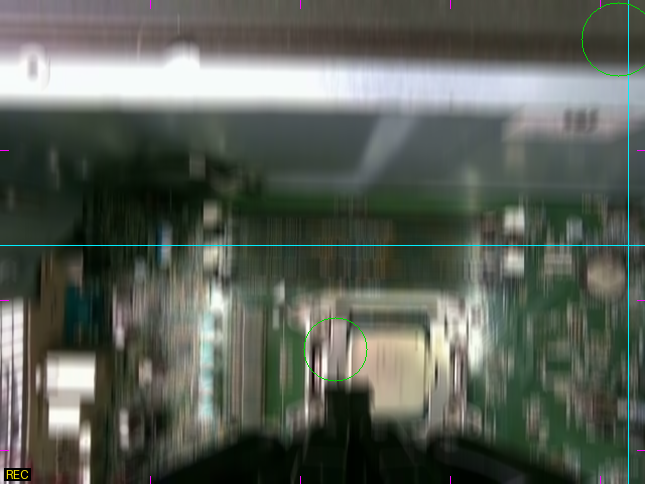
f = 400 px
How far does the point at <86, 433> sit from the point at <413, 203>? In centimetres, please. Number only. 19.9
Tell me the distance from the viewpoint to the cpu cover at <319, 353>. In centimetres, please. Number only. 20.5
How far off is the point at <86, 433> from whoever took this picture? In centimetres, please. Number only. 19.3
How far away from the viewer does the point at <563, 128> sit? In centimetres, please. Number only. 10.3
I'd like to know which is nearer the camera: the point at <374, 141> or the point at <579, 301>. point at <374, 141>
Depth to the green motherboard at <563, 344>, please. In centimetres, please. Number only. 20.9
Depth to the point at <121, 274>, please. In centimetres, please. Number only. 20.9
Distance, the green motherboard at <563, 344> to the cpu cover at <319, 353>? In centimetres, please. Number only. 12.9
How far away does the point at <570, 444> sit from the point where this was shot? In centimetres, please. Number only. 20.8
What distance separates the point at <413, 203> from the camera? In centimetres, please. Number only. 20.8
